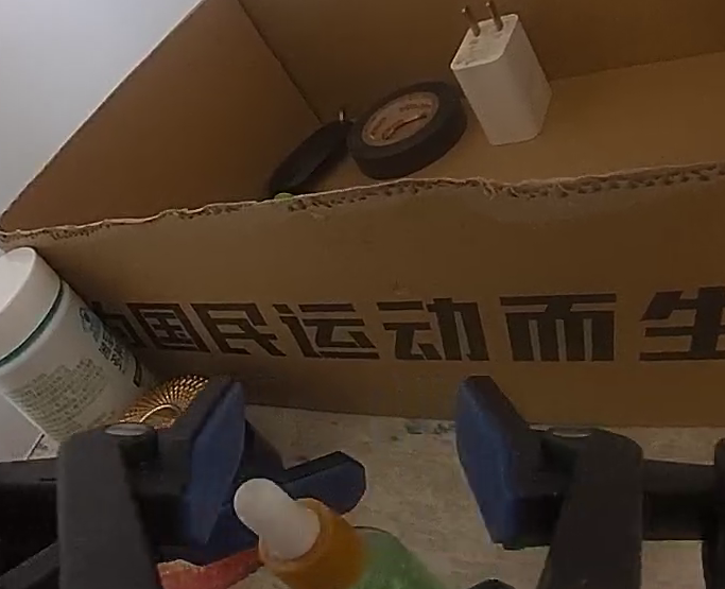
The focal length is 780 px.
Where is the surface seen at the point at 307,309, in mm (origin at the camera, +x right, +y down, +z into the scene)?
(-17, 5, 239)

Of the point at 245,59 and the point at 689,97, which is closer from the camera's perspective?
the point at 689,97

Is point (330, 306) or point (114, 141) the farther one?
point (114, 141)

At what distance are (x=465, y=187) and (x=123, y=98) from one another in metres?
0.242

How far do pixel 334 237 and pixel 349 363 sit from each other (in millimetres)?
67

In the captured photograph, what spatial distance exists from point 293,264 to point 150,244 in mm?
53

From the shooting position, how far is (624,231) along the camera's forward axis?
0.534 feet

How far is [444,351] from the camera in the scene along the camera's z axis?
23.0cm

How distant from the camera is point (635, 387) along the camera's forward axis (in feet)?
0.692

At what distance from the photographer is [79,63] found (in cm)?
93.7

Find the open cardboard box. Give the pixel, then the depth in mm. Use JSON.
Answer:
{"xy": [465, 322], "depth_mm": 214}

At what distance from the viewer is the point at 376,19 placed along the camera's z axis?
396 millimetres

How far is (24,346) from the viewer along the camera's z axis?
26.8 centimetres

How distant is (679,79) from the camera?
1.095 feet

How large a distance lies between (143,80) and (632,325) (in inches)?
10.83

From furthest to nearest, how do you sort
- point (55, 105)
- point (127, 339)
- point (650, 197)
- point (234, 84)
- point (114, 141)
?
point (55, 105), point (234, 84), point (114, 141), point (127, 339), point (650, 197)

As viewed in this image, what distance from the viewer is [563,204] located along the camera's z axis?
0.536ft

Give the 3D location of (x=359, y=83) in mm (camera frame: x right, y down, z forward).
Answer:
(-2, -118, 435)
